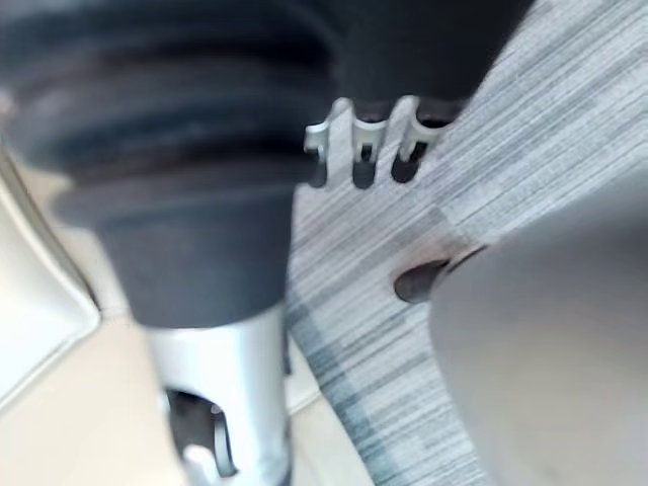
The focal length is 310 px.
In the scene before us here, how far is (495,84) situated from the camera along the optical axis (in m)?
0.53

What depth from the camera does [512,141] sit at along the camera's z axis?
510 millimetres

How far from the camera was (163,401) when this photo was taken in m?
0.06

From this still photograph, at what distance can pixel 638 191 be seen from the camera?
101 mm

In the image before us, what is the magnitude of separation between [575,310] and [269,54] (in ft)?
0.39

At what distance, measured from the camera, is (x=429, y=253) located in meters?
0.53

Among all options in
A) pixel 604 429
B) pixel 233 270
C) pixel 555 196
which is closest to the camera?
pixel 233 270

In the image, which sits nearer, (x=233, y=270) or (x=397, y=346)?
(x=233, y=270)

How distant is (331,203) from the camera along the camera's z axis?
601 millimetres

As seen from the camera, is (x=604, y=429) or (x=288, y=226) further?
(x=604, y=429)

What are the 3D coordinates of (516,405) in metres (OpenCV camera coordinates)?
(0.076, 0.057, 0.115)

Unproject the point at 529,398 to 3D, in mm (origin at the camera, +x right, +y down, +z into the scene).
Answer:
(78, 52, 111)

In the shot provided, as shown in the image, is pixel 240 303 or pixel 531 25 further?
pixel 531 25

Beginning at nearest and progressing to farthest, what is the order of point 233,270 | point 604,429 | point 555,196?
1. point 233,270
2. point 604,429
3. point 555,196

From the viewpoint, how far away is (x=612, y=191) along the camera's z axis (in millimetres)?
114

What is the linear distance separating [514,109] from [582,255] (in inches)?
21.18

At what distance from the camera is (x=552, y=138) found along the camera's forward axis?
1.612 ft

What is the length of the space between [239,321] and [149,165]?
0.095 ft

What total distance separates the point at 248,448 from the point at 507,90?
661 millimetres

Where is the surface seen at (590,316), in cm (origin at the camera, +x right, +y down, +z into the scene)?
(8.8, 2.0, 9.7)

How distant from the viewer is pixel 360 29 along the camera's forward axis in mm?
58

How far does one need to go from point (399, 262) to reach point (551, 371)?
0.45 m

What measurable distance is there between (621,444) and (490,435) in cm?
5.1
